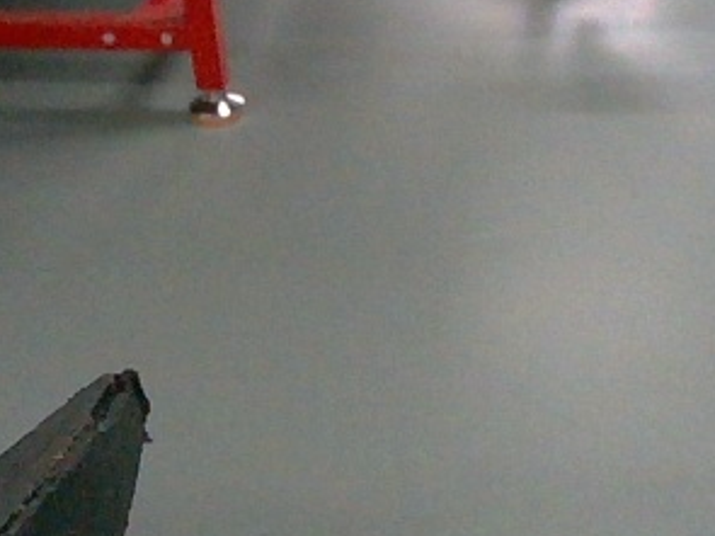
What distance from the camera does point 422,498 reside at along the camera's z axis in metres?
0.841

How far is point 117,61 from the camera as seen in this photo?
5.206 ft

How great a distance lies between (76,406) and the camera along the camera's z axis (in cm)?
9.7

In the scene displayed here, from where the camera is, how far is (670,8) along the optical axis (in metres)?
1.707

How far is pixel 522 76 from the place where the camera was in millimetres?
1493

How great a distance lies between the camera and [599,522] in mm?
811

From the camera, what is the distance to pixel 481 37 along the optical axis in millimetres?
1626
